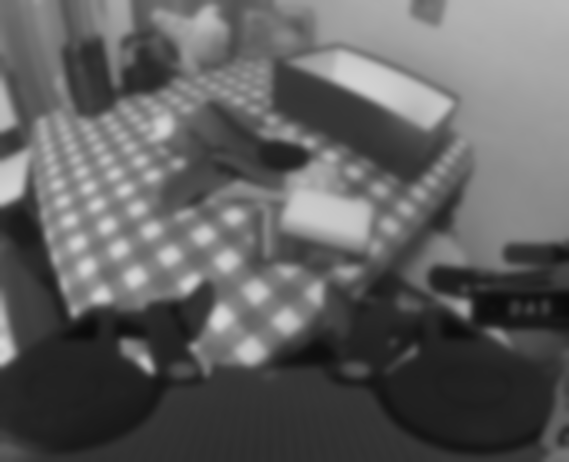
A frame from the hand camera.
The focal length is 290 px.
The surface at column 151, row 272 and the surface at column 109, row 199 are 16.7 centimeters apart.
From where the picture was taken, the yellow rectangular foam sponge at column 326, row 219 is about 35.4 centimeters away.
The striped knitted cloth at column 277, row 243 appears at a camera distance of 36.8 centimeters.
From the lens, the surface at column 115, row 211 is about 39.4 centimeters away.
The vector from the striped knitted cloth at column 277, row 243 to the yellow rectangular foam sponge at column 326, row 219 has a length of 6.8 centimeters.
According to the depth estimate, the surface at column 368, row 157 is 49.5 centimeters from the camera.
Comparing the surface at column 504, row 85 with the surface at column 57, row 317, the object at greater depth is the surface at column 57, row 317.
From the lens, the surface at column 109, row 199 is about 40.9 centimeters away.
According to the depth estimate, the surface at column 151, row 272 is 34.0 centimeters from the camera.
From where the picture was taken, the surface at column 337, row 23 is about 68.8 centimeters away.
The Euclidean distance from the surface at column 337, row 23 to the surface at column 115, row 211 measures 77.1 centimeters.
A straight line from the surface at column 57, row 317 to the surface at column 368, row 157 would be 132.0 centimeters long.
